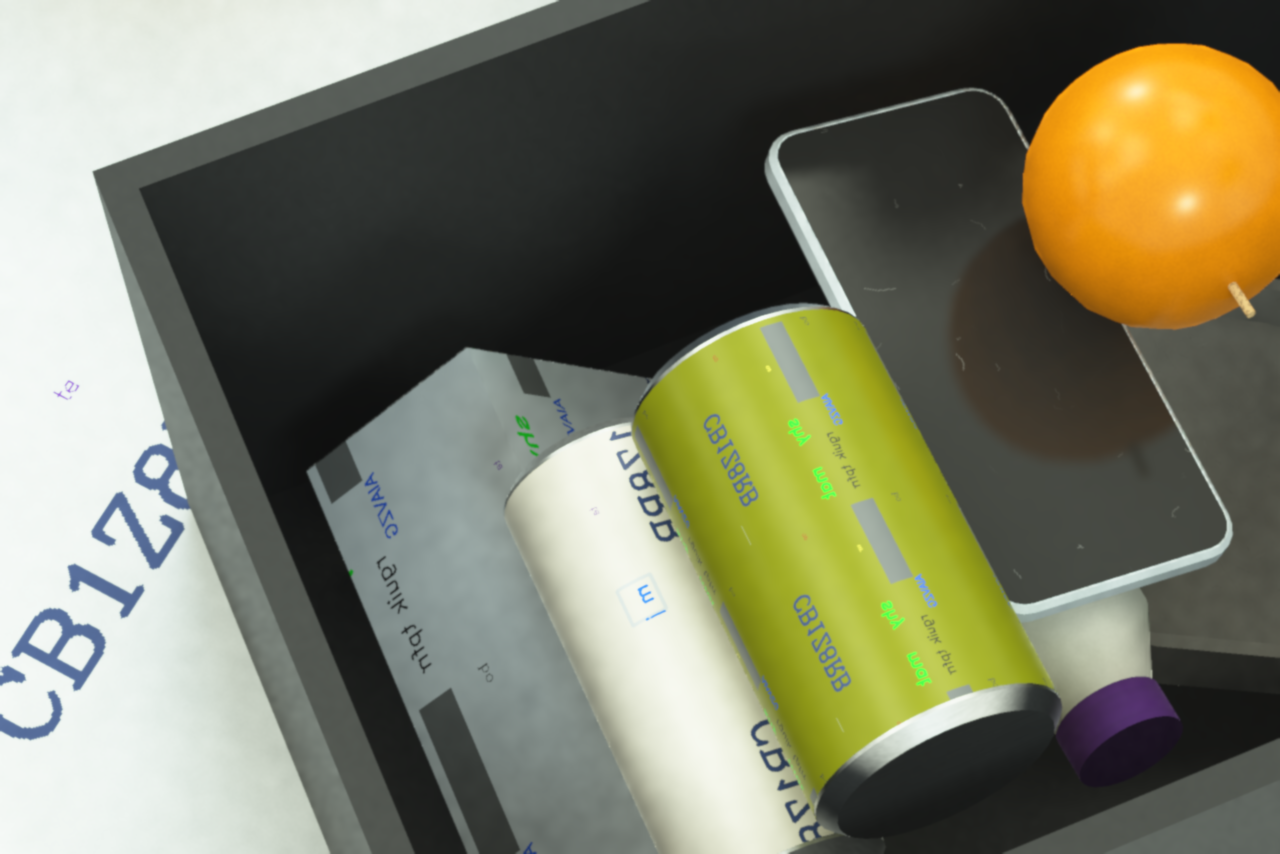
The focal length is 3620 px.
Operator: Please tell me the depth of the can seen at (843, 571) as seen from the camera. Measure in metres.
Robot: The camera is 0.867 m from the can seen at (843, 571).
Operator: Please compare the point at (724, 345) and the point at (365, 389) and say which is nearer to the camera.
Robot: The point at (724, 345) is closest.
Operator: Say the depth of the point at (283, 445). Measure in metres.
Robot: I'd estimate 1.083 m.
